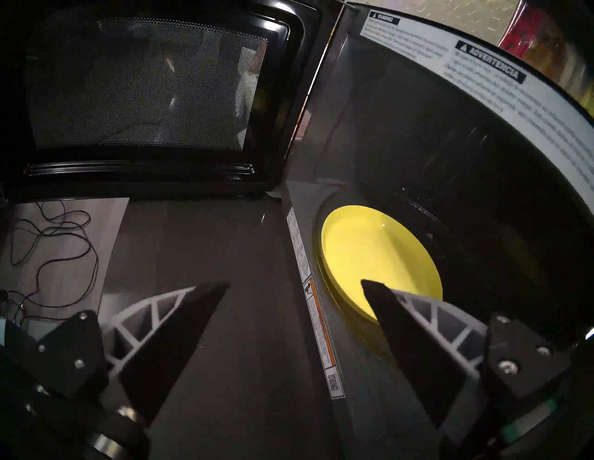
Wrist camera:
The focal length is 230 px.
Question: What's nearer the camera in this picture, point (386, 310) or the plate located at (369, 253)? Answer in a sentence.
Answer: Measured from the camera, the closer of point (386, 310) and the plate located at (369, 253) is point (386, 310).

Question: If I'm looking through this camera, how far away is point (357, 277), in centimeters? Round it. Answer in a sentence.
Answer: The estimated depth of point (357, 277) from the camera is 28cm.

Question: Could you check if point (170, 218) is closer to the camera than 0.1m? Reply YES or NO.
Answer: NO

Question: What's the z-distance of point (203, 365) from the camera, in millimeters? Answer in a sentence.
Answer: Point (203, 365) is at a depth of 210mm.

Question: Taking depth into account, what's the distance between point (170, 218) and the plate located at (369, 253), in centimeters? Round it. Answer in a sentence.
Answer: The distance separating point (170, 218) and the plate located at (369, 253) is roughly 29cm.

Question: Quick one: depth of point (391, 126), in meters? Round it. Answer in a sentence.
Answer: From the viewpoint of this photo, point (391, 126) is 0.34m away.

